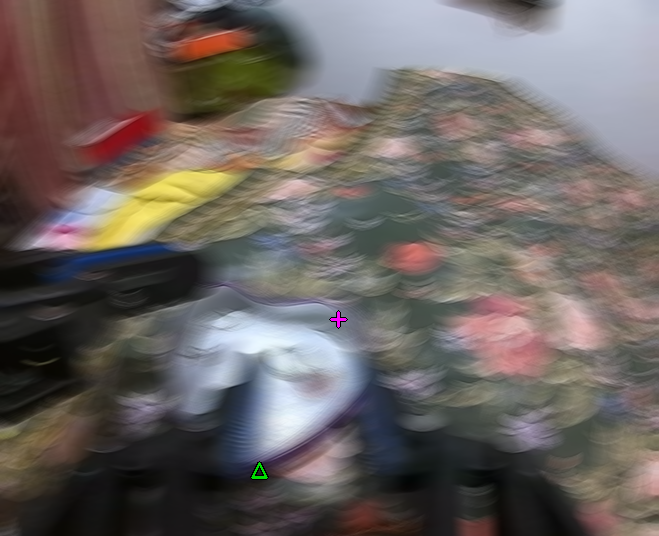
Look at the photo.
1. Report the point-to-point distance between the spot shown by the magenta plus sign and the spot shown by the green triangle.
roughly 80 mm
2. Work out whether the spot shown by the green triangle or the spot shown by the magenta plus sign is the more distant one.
the spot shown by the magenta plus sign
